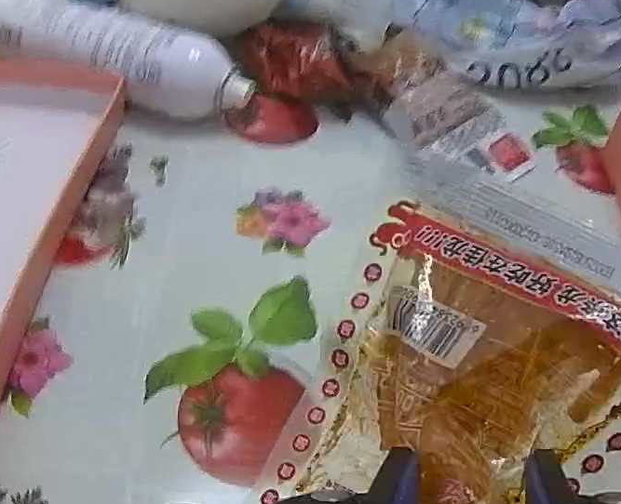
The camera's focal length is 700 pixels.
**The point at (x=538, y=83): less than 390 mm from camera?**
No.

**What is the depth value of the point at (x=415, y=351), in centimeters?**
From where the picture was taken, the point at (x=415, y=351) is about 16.7 cm away.

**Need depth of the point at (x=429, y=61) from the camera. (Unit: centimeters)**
From the lens, the point at (x=429, y=61) is about 51.1 cm away.

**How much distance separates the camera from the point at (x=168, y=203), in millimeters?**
The point at (x=168, y=203) is at a depth of 433 mm.

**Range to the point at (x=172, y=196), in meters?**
Seen from the camera, the point at (x=172, y=196) lies at a depth of 0.437 m.

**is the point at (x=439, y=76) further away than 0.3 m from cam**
Yes.

